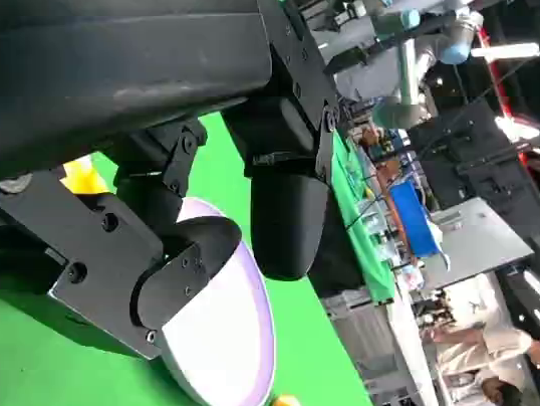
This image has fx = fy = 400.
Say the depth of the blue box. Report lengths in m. 1.22
